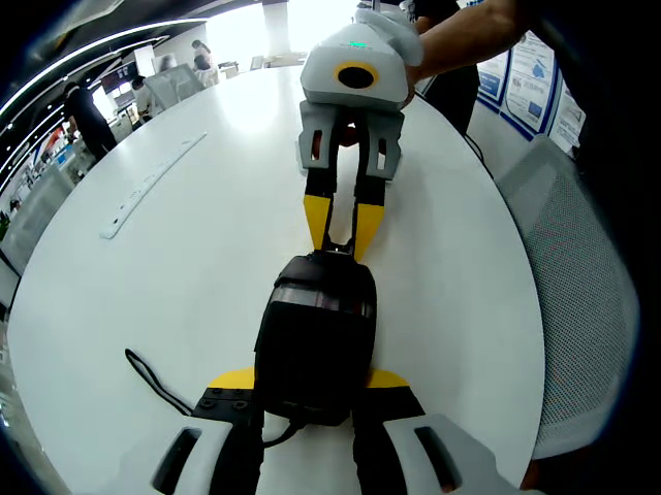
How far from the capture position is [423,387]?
0.424 feet

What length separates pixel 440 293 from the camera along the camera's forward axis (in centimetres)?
17.0

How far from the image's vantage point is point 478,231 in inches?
8.24

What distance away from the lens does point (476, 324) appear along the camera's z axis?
0.498 feet

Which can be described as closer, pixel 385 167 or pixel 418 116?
pixel 385 167

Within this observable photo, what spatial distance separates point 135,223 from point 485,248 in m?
0.457

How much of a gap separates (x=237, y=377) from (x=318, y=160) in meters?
0.159

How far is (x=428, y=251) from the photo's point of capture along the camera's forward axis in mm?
195

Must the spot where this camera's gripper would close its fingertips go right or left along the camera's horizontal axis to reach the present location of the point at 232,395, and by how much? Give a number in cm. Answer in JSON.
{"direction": "left", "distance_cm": 4.0}

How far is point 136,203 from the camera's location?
257 mm

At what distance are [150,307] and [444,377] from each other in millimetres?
268

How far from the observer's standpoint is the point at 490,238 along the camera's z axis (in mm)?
203

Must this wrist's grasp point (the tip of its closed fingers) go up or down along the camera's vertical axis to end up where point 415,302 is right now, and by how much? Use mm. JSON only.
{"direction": "up", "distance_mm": 25}

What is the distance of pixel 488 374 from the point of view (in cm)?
12.6

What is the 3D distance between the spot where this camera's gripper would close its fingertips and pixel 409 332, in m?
0.076

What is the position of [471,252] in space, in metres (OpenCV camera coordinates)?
(0.161, -0.010, 0.193)

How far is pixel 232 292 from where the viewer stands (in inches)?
6.88

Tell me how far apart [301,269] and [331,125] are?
131 millimetres

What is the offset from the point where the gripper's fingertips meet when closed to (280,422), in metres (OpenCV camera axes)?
(-0.031, 0.053, 0.005)

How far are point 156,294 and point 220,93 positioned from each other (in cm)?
93.8

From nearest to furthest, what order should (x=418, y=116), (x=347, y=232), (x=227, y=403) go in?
(x=227, y=403) < (x=347, y=232) < (x=418, y=116)

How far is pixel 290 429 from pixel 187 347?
10.4cm

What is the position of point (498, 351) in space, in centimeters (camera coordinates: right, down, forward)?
(15.9, 8.0, 13.6)

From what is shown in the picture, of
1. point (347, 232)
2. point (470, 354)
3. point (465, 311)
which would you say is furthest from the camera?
point (347, 232)

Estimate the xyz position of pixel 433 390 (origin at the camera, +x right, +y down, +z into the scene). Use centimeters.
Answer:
(8.4, 9.6, 12.7)

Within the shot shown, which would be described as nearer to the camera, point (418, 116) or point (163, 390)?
point (163, 390)

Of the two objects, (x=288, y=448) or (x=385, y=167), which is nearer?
(x=288, y=448)
